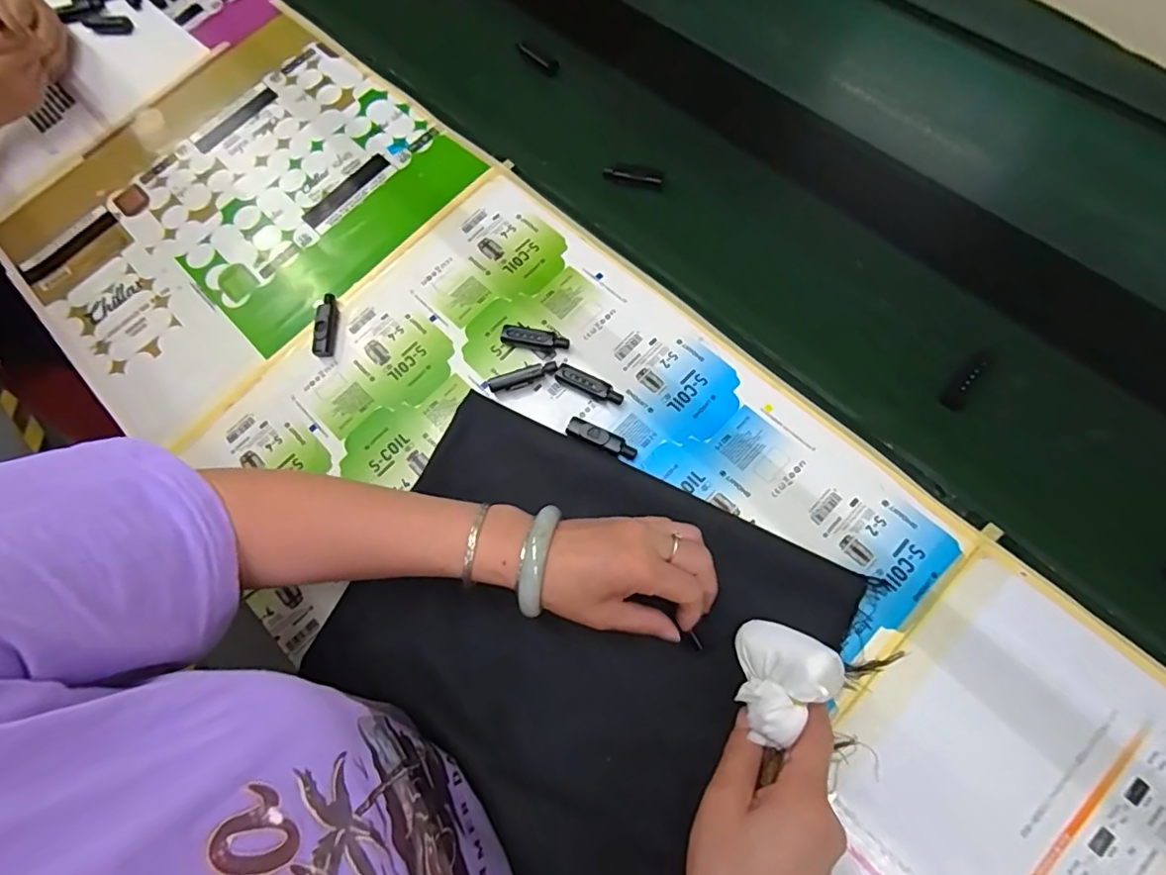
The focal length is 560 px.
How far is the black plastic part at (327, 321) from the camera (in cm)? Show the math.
Edge pixels: (330, 293), (320, 358)
Actual size ≈ 5.7 cm
Size in the image = √((330 − 320)² + (358 − 293)²) = 66 px
Depth = focal length × actual size ÷ size in the image = 560 × 5.7 ÷ 66 = 48.4 cm
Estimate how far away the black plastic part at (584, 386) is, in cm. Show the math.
Edge pixels: (556, 370), (623, 400)
Actual size ≈ 5.8 cm
Size in the image = √((623 − 556)² + (400 − 370)²) = 73 px
Depth = focal length × actual size ÷ size in the image = 560 × 5.8 ÷ 73 = 44.5 cm
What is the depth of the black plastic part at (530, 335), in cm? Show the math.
Edge pixels: (500, 333), (569, 342)
Actual size ≈ 5.7 cm
Size in the image = √((569 − 500)² + (342 − 333)²) = 70 px
Depth = focal length × actual size ÷ size in the image = 560 × 5.7 ÷ 70 = 45.6 cm
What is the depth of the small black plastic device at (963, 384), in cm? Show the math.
Edge pixels: (988, 349), (946, 408)
Actual size ≈ 5.5 cm
Size in the image = √((988 − 946)² + (408 − 349)²) = 72 px
Depth = focal length × actual size ÷ size in the image = 560 × 5.5 ÷ 72 = 42.8 cm
